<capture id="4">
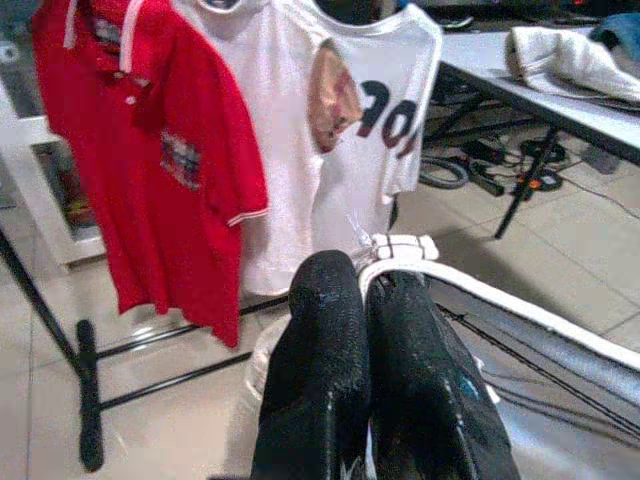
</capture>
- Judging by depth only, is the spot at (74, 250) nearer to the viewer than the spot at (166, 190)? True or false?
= False
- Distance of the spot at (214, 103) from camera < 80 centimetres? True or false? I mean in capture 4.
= True
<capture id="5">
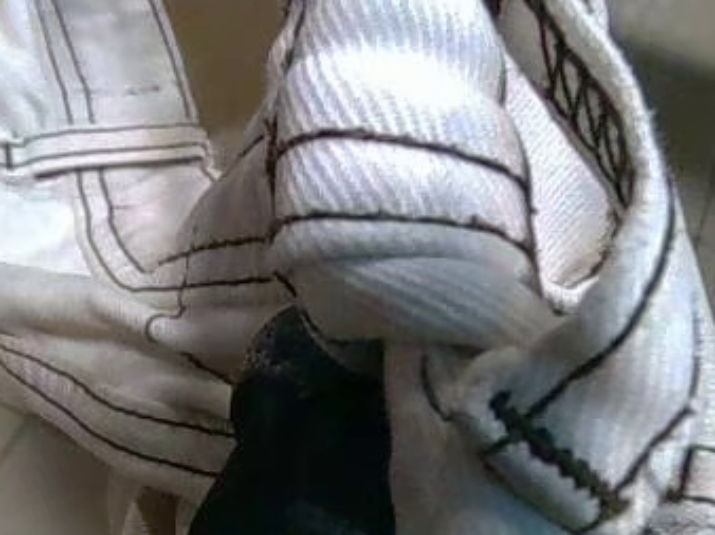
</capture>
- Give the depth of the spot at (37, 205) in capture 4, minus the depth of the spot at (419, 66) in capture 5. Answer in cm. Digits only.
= 100.5
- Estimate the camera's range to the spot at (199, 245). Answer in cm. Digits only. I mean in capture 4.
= 69.6
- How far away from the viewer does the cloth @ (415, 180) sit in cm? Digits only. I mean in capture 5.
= 5.9
